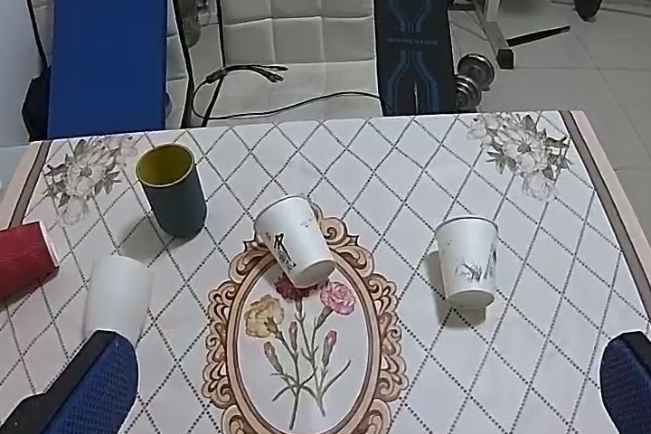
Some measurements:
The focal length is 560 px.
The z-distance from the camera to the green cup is 61.2 centimetres.
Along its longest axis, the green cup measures 12.5 centimetres.
